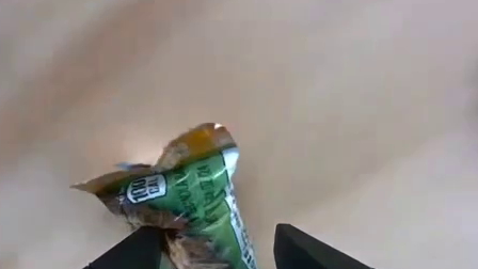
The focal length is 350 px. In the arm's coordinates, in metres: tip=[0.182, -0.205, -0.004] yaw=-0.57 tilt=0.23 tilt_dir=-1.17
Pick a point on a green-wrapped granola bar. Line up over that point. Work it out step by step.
Green-wrapped granola bar: at (205, 242)
Going straight down, the gripper lands at: (223, 241)
Error right in the picture: about -0.007 m
Error up in the picture: about 0.004 m
Picture right, in the arm's axes = (cos(yaw), sin(yaw)) = (cos(-0.57), sin(-0.57)) = (0.842, -0.540)
Picture up, in the arm's axes = (-sin(yaw), cos(yaw)) = (0.540, 0.842)
Move = error right * picture right + error up * picture up = -0.007 * (0.842, -0.540) + 0.004 * (0.540, 0.842) = (-0.004, 0.007) m
New position = tip + move = (0.182, -0.205) + (-0.004, 0.007) = (0.178, -0.198) m
Distance to move = sqrt((-0.004)^2 + 0.007^2) = 0.008 m
Lined up before the move (within 0.02 m)? 0.008 < 0.02, so yes
